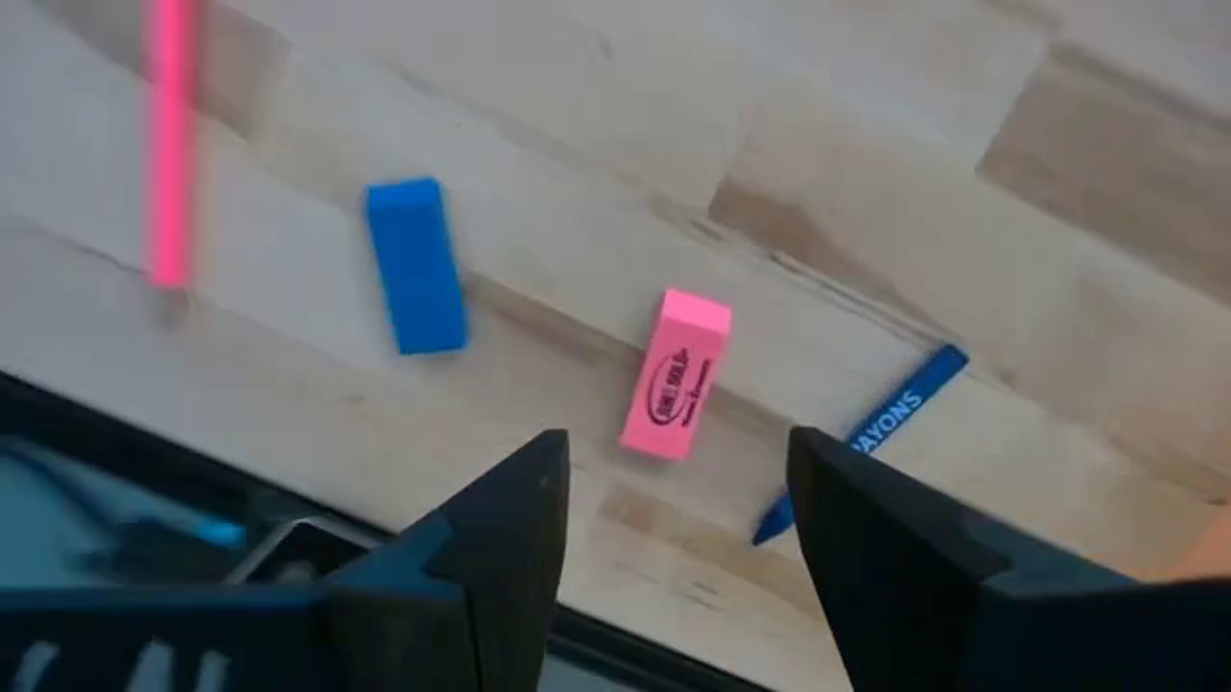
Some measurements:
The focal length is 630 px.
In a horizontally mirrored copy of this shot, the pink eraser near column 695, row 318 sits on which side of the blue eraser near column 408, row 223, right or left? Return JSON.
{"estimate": "left"}

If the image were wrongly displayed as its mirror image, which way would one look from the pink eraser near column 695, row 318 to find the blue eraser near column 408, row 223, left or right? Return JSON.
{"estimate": "right"}

